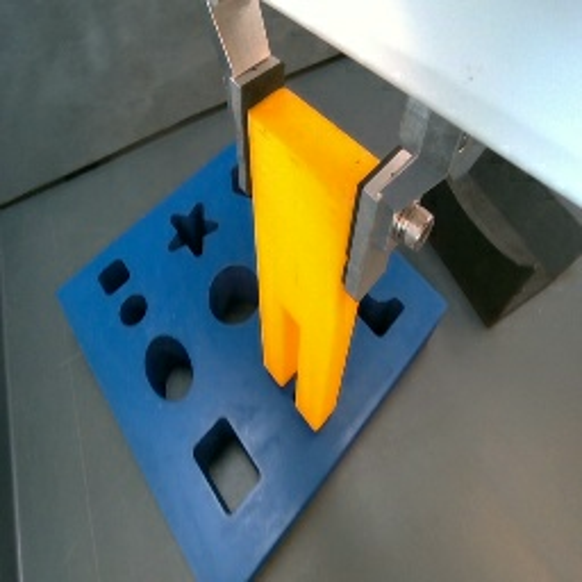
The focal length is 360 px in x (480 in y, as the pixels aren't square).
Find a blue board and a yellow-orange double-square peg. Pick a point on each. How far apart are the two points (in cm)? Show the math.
Blue board: pixel (173, 298), depth ≈ 28.9 cm
Yellow-orange double-square peg: pixel (305, 173), depth ≈ 12.3 cm
Difference across the image ≈ 10.3 cm
Depth difference = 28.9 − 12.3 = 16.6 cm
Straight-line distance = √(difference across the image² + depth difference²) = √(10.3² + 16.6²) = 19.5 cm
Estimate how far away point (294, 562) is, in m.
0.257
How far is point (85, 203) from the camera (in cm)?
39.9
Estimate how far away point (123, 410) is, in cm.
25.5
